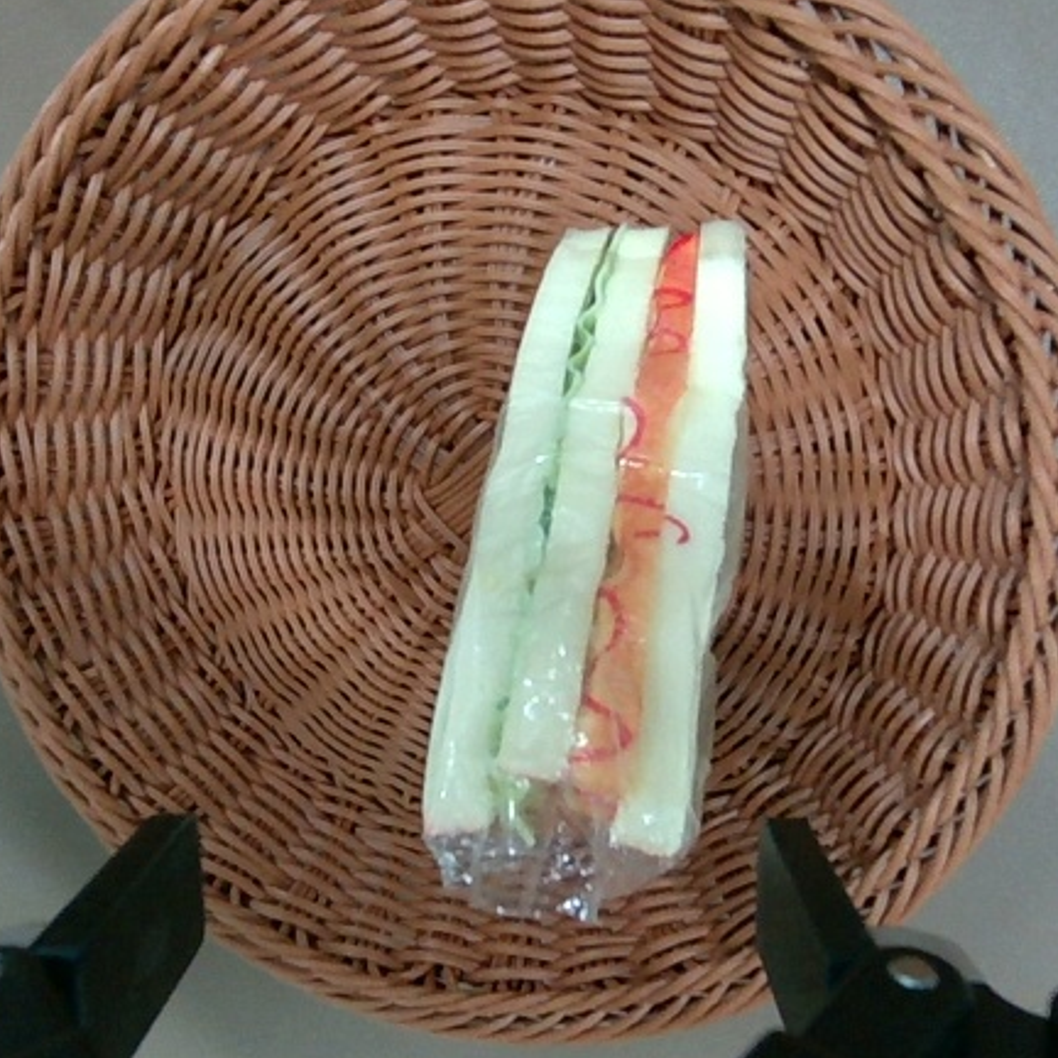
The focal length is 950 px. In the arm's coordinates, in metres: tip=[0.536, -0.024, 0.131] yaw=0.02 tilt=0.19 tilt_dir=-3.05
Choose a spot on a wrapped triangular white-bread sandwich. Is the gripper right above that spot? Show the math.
Wrapped triangular white-bread sandwich: pixel (596, 571)
Spot straight below the gripper: (487, 831)
Error right in the picture ~ 0.016 m
Error up in the picture ~ 0.041 m
Picture right, in the arm's axes = (cos(yaw), sin(yaw)) = (cos(0.02), sin(0.02)) = (1.000, 0.020)
Picture up, in the arm's axes = (-sin(yaw), cos(yaw)) = (-0.020, 1.000)
Move = error right * picture right + error up * picture up = 0.016 * (1.000, 0.020) + 0.041 * (-0.020, 1.000) = (0.015, 0.041) m
Target = tip + move = (0.536, -0.024) + (0.015, 0.041) = (0.551, 0.017) m
Distance to move = sqrt(0.015**2 + 0.041**2) = 0.044 m
Lined up (within 0.02 m)? 0.044 >= 0.02, so no
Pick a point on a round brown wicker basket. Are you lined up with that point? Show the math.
Round brown wicker basket: pixel (206, 542)
Spot straight below the gripper: (487, 831)
Error right in the picture ~ -0.121 m
Error up in the picture ~ 0.024 m
Picture right, in the arm's axes = (cos(yaw), sin(yaw)) = (cos(0.02), sin(0.02)) = (1.000, 0.020)
Picture up, in the arm's axes = (-sin(yaw), cos(yaw)) = (-0.020, 1.000)
Move = error right * picture right + error up * picture up = -0.121 * (1.000, 0.020) + 0.024 * (-0.020, 1.000) = (-0.121, 0.022) m
Target = tip + move = (0.536, -0.024) + (-0.121, 0.022) = (0.415, -0.002) m
Distance to move = sqrt((-0.121)**2 + 0.022**2) = 0.123 m
Lined up (within 0.02 m)? 0.123 >= 0.02, so no
